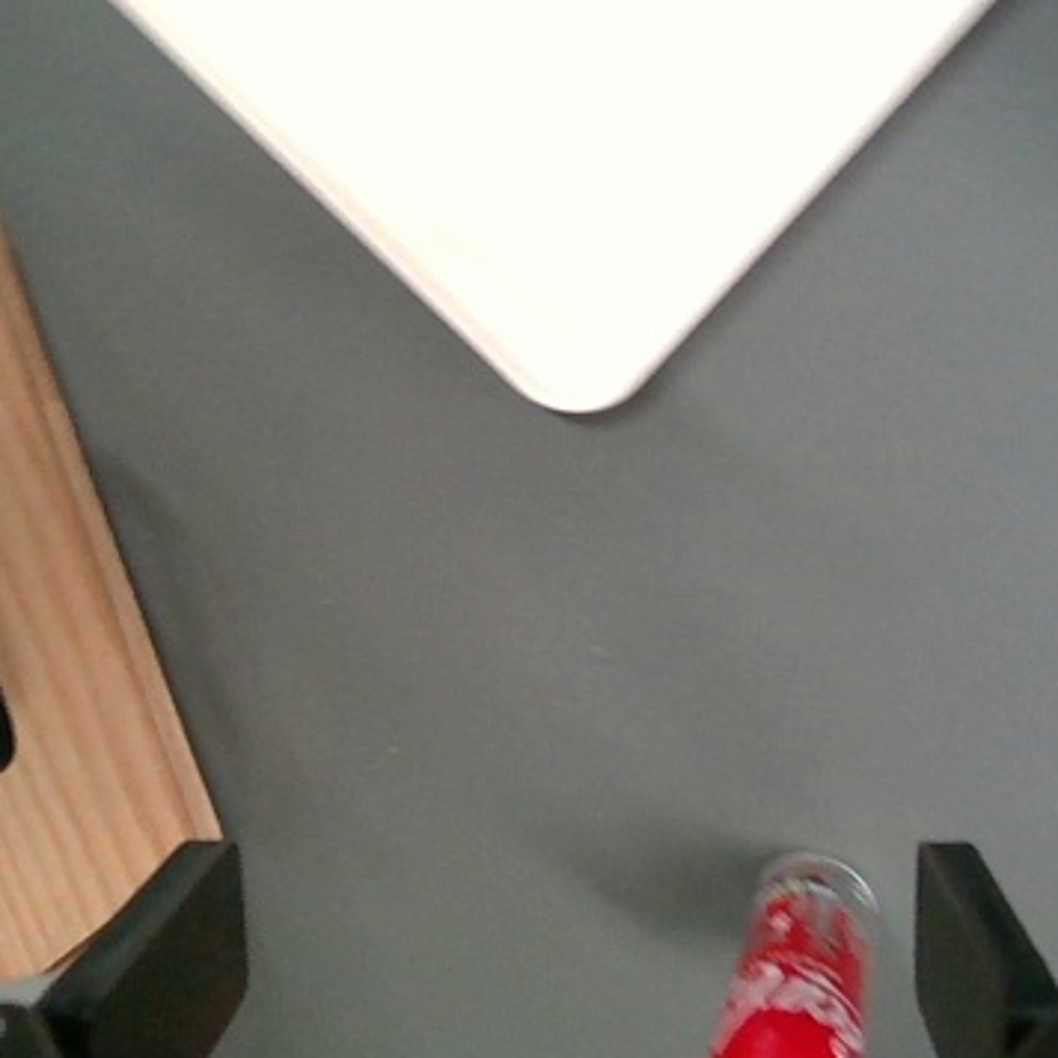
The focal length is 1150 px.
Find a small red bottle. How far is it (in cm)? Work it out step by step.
Pixel: (794, 1035)
Opposite edges: (719, 1017), (862, 1023)
Size in pixels = √((862 − 719)² + (1023 − 1017)²) = 143 px
Actual size ≈ 5.1 cm
Distance from the camera = focal length × actual size / size in pixels = 1150 × 5.1 / 143 = 41.0 cm
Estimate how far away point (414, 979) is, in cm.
55.9
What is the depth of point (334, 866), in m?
0.56
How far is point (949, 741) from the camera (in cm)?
47.3
